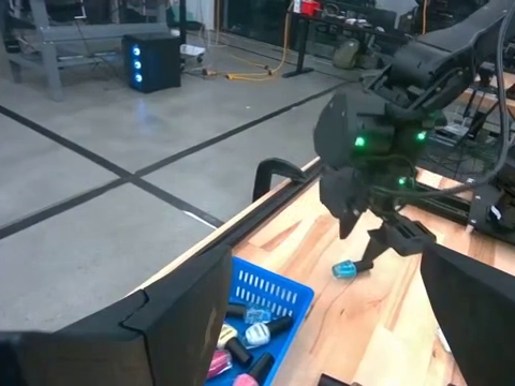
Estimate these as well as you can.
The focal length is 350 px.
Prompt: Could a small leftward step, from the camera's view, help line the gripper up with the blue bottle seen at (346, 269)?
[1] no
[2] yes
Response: [1] no

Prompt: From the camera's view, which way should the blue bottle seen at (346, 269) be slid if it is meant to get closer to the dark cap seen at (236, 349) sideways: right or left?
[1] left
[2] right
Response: [1] left

